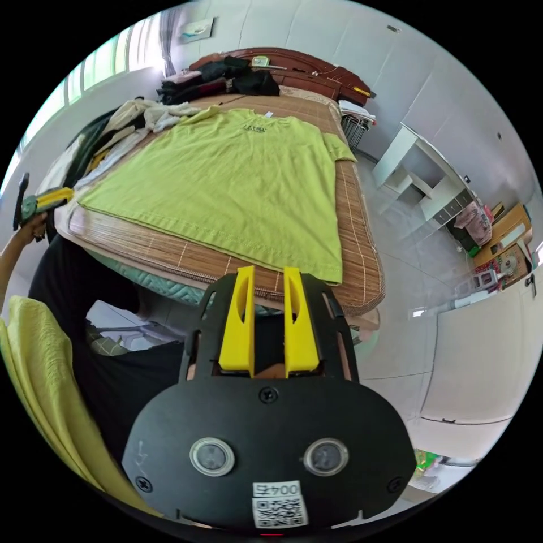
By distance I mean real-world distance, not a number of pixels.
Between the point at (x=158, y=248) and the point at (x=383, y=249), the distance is 1519 millimeters.
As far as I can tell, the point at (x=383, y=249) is 1169 millimeters from the camera.
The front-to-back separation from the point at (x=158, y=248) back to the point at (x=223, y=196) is 73 millimeters.
